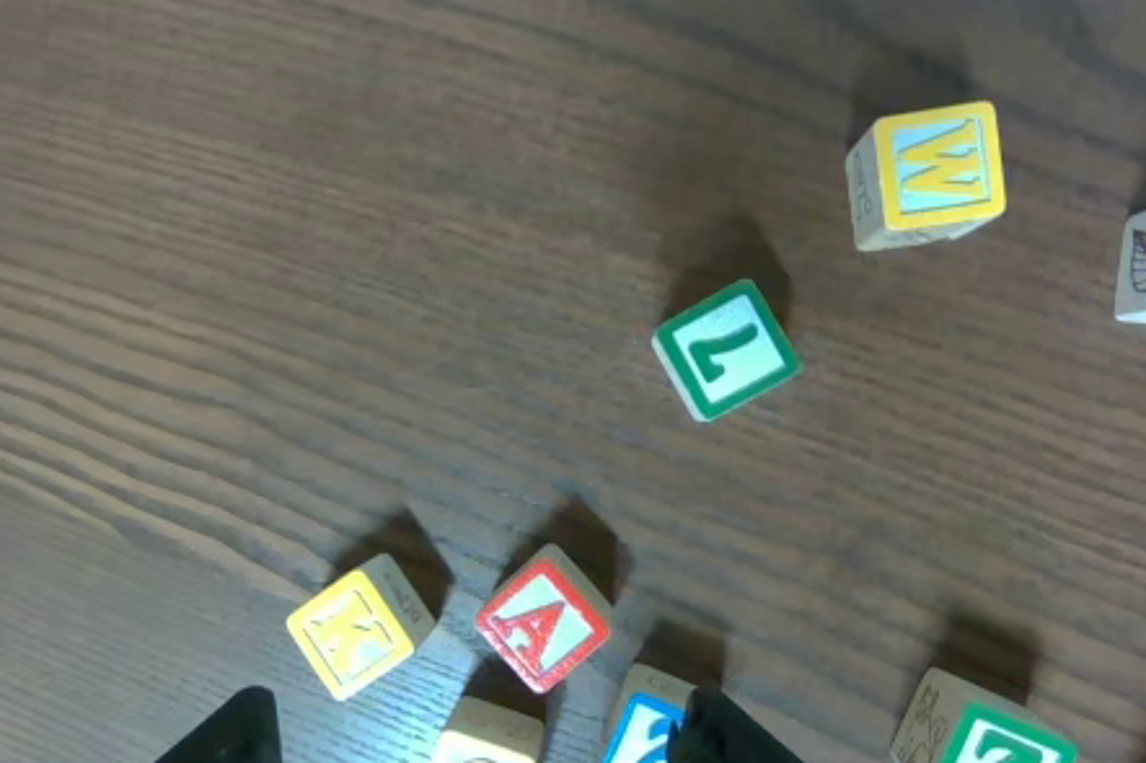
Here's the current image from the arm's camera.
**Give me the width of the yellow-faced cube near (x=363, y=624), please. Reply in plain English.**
Edge to edge, the yellow-faced cube near (x=363, y=624) spans 4.0 cm.

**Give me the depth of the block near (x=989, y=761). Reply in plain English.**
The block near (x=989, y=761) appears at a camera distance of 22.0 cm.

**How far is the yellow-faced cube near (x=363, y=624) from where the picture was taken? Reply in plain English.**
The z-distance from the camera to the yellow-faced cube near (x=363, y=624) is 24.9 cm.

